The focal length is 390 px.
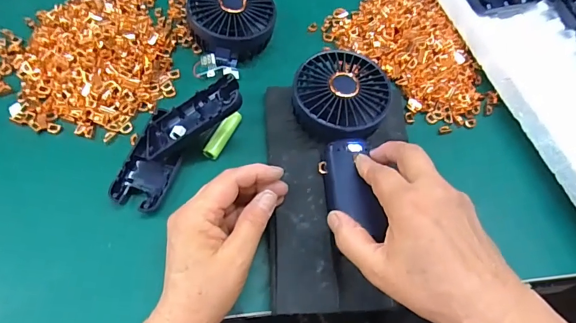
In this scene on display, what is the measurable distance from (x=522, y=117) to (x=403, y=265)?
0.250 m

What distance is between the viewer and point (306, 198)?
32.2cm

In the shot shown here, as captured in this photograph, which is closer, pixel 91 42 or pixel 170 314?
pixel 170 314

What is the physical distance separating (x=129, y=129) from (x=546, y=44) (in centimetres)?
49.5

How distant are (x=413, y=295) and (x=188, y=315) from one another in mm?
140

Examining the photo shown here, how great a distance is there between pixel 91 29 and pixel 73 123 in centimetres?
9.5

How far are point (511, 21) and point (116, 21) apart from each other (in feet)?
1.574

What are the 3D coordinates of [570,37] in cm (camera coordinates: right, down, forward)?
(33.4, -14.7, 46.5)

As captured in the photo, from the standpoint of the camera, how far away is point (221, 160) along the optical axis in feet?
1.196

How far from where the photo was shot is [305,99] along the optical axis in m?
0.338

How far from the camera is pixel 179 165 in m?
0.343

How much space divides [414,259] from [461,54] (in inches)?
11.24

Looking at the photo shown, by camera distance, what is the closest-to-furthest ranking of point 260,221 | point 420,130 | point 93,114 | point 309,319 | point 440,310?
point 440,310, point 260,221, point 93,114, point 420,130, point 309,319

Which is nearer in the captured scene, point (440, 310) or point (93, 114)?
point (440, 310)

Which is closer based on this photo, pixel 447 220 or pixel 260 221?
pixel 447 220

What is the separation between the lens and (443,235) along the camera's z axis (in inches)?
9.15

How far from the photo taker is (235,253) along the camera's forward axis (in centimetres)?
26.2

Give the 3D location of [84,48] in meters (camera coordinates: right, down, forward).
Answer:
(-0.191, -0.106, 0.369)

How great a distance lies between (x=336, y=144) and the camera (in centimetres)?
33.1

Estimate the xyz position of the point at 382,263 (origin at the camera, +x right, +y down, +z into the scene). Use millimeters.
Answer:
(59, 64, 246)

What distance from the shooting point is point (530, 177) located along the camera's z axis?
15.31 inches

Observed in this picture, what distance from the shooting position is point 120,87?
37.2 cm

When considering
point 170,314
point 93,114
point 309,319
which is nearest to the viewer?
point 170,314
